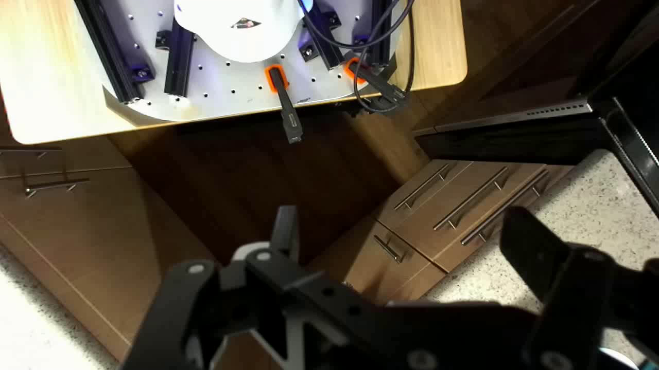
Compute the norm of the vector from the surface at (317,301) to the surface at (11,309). approx 618 mm
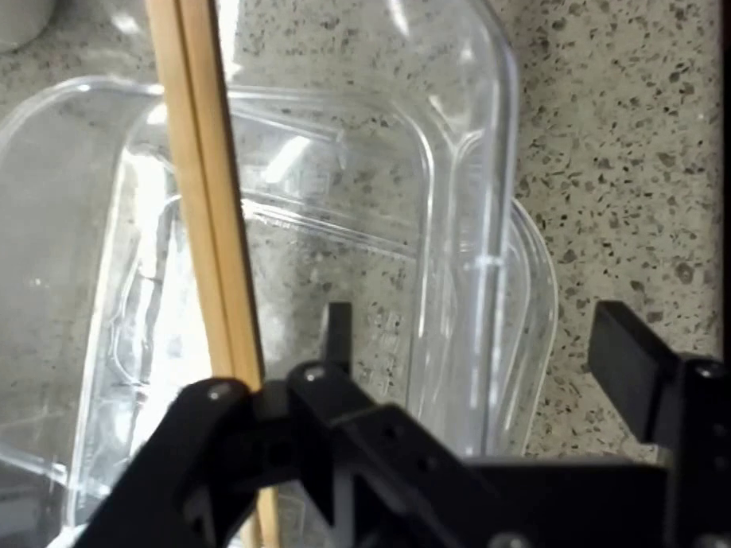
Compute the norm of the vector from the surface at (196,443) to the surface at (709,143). approx 249 mm
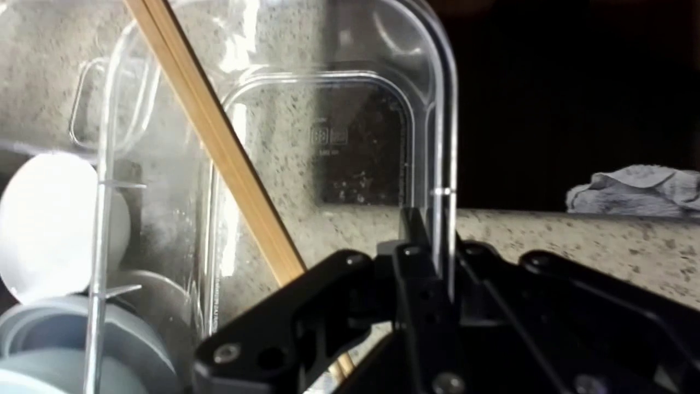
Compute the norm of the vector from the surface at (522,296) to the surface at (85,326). approx 289 mm
